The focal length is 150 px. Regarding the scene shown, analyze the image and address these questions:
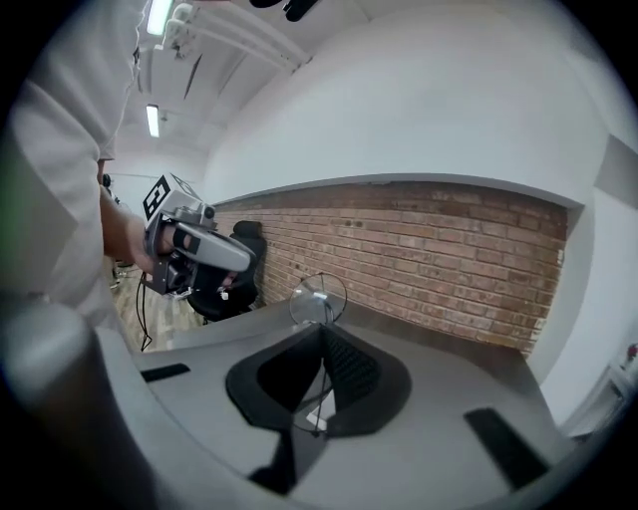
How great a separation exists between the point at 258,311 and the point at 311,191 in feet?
2.708

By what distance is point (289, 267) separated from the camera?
1197 mm

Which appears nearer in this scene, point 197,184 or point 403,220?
point 403,220

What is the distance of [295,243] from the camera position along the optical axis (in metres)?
1.142

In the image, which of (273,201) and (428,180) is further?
(273,201)

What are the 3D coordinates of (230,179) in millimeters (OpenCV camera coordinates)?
(-1237, -959, 1741)

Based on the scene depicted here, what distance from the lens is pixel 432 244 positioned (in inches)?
23.01

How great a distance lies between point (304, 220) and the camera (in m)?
1.074

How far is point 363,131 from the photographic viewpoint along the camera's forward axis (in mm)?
612

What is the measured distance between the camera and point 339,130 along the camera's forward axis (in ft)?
2.280

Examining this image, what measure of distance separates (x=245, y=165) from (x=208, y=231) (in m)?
1.700

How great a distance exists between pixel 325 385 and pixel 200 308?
1221 millimetres

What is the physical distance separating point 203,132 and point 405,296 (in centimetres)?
447.3

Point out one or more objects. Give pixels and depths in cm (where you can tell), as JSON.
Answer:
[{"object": "round lens", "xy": [319, 298]}, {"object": "brick wall", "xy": [449, 269], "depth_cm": 53.9}]

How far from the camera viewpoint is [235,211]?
1953 millimetres

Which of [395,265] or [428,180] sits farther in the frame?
[395,265]

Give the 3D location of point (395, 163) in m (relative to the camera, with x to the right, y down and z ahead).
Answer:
(0.305, -0.364, 0.543)

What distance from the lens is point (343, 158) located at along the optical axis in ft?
2.279
